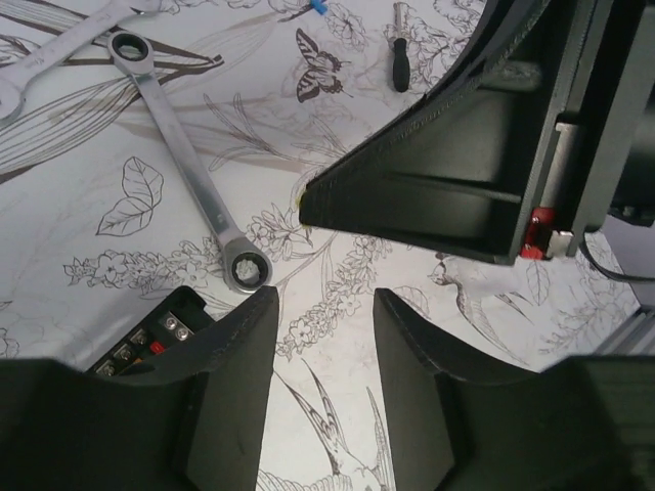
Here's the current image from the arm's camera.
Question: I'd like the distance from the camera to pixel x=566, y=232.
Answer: 0.13 meters.

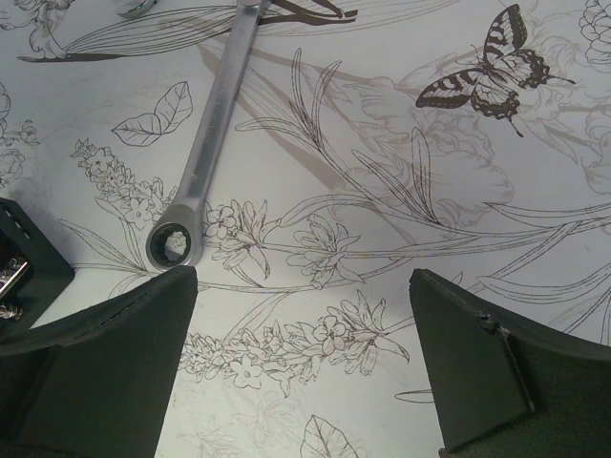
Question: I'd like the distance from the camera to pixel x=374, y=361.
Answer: 0.22 meters.

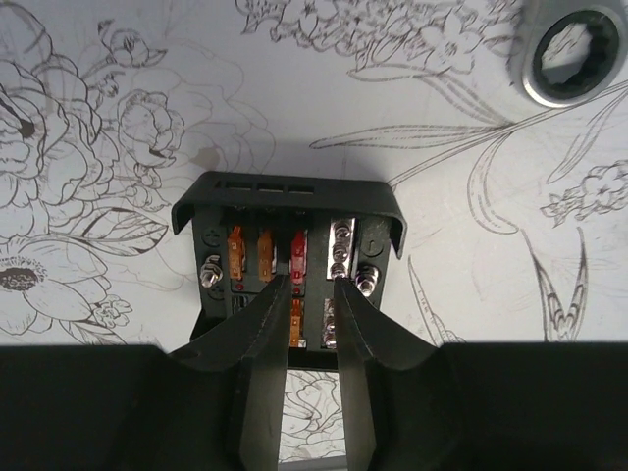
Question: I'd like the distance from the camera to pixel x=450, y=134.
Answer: 0.16 meters.

